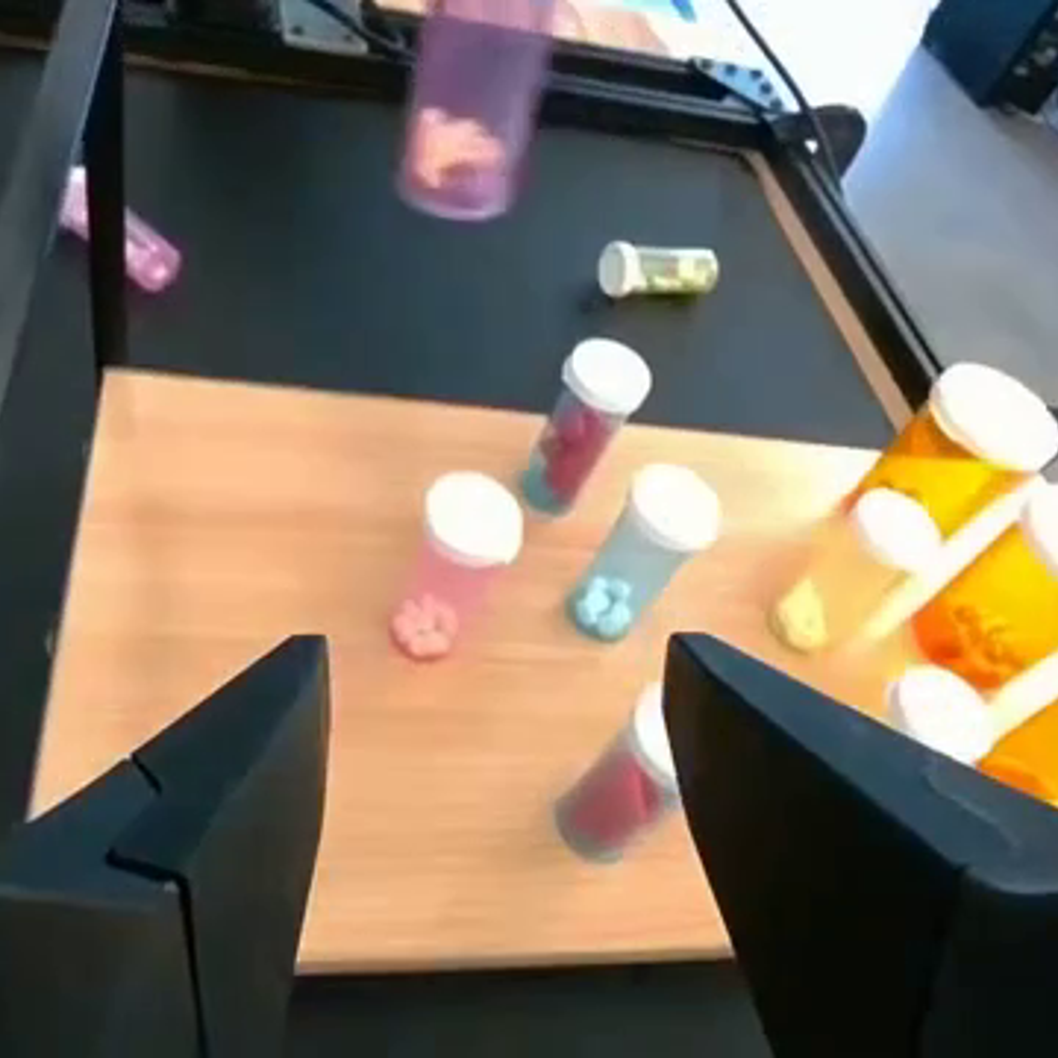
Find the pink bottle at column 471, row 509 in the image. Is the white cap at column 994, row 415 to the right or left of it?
Right.
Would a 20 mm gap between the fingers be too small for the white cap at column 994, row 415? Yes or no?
Yes.
